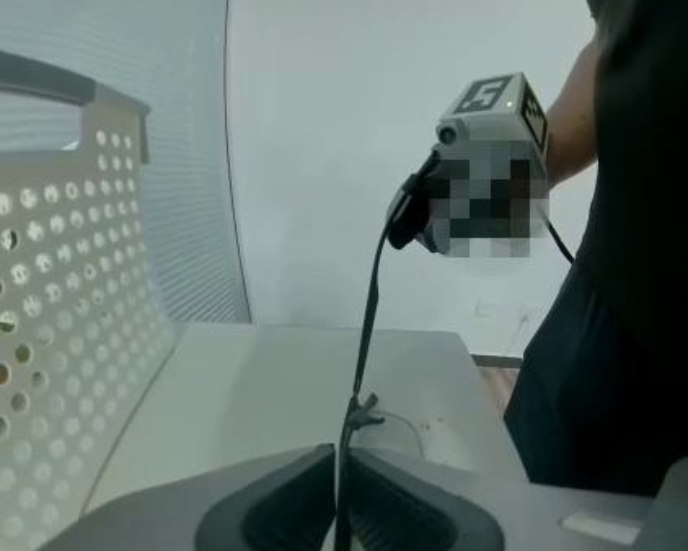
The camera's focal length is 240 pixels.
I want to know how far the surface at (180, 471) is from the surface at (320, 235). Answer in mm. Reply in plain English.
That's roughly 998 mm.

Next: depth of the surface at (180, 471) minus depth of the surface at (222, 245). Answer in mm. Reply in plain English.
Something like -773 mm.

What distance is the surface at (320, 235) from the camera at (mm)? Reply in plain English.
1055 mm from the camera.

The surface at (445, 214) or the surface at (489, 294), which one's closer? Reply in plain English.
Should be the surface at (445, 214).

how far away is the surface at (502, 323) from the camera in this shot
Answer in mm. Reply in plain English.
1251 mm.

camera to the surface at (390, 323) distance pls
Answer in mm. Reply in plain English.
The depth is 1259 mm.

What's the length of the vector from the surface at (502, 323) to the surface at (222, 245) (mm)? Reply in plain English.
Roughly 1457 mm.

